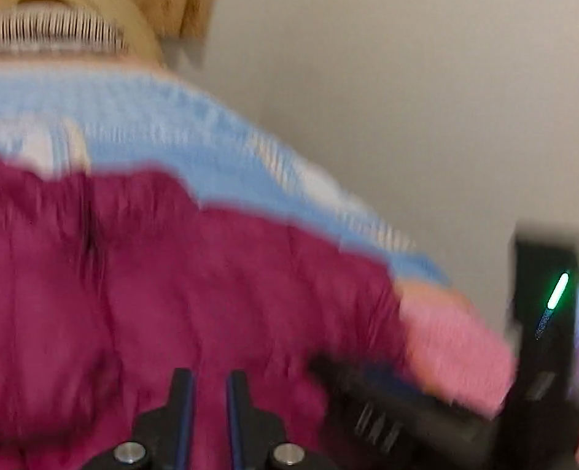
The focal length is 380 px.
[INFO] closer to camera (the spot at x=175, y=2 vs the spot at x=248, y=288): The spot at x=248, y=288.
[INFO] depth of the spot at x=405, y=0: 123.6 centimetres.
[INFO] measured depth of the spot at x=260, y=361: 18.6 centimetres.
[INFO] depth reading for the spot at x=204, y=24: 148.0 centimetres.
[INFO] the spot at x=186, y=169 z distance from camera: 40.7 centimetres.
